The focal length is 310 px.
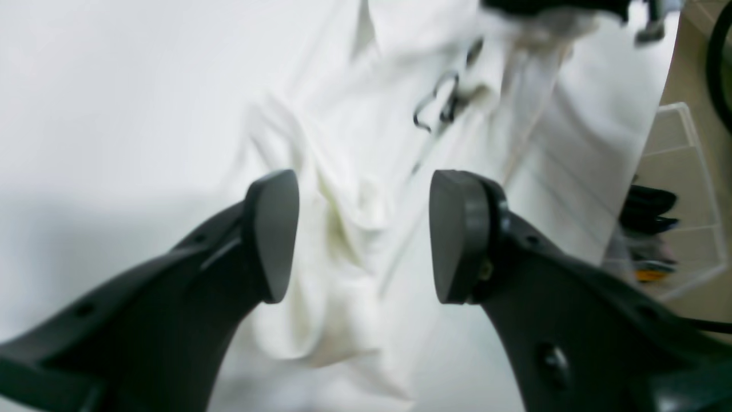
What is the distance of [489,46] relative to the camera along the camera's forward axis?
23.9cm

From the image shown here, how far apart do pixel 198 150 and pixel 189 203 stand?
0.115ft

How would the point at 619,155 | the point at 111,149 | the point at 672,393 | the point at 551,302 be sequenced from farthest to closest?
the point at 619,155 > the point at 111,149 > the point at 551,302 > the point at 672,393

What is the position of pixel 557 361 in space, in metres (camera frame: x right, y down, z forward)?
(0.040, 0.033, 0.066)

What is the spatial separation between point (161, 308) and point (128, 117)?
0.194 m

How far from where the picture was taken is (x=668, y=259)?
1052 millimetres

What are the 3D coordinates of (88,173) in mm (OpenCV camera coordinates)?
(-177, -22, 192)

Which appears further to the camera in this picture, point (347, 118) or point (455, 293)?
point (347, 118)

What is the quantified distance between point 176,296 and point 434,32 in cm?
24.0

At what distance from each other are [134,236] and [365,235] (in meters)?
0.147

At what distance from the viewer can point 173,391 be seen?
2.50 inches

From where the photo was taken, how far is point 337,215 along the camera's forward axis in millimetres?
219

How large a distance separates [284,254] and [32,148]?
0.207m

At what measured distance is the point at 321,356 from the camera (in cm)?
20.6

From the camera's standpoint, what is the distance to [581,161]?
25.9cm

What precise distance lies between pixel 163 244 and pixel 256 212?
0.154 metres

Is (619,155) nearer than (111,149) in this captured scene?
No

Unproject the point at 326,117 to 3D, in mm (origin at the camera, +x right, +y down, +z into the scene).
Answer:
(-32, -65, 219)

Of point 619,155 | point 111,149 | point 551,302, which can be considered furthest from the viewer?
point 619,155

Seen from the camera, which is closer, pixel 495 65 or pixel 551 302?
pixel 551 302

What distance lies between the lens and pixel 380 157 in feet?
0.742

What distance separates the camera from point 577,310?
0.061 m

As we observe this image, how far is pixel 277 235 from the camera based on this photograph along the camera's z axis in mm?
96
